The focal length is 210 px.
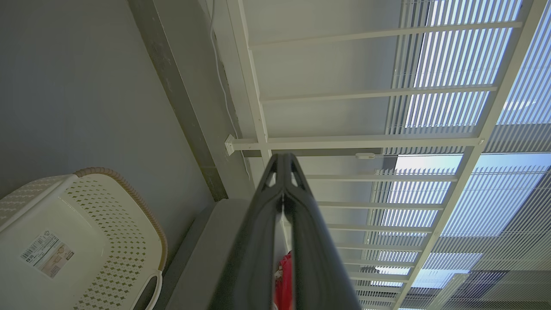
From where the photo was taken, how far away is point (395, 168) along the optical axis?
3.313 ft

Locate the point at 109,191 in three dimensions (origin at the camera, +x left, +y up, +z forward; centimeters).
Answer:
(30.6, -8.0, 37.6)

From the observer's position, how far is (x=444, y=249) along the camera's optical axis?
134.7cm

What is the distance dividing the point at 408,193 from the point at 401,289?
0.954 m

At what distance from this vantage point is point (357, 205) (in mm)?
1072

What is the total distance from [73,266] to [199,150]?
1.544ft

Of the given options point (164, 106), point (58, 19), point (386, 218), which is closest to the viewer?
point (58, 19)

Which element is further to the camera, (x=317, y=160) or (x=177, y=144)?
(x=317, y=160)

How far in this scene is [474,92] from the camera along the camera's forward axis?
0.786 meters

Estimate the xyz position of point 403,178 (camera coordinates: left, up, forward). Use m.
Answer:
(-0.598, -0.142, 0.972)

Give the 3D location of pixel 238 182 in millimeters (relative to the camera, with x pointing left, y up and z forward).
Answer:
(187, -169, 1050)

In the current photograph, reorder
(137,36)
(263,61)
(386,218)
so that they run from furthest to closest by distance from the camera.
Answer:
(386,218) > (263,61) > (137,36)

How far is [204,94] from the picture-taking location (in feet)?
2.496

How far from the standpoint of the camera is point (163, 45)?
0.578 meters

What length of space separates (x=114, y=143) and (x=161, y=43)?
0.301 metres

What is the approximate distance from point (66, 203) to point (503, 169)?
1.627 m

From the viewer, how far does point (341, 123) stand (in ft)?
3.478

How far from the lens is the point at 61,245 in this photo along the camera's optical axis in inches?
14.65

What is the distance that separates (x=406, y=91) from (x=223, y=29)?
2.629ft

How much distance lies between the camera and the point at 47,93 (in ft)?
1.196

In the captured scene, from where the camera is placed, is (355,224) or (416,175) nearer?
(416,175)

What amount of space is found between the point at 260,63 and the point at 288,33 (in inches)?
6.84

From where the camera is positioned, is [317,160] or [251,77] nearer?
[251,77]
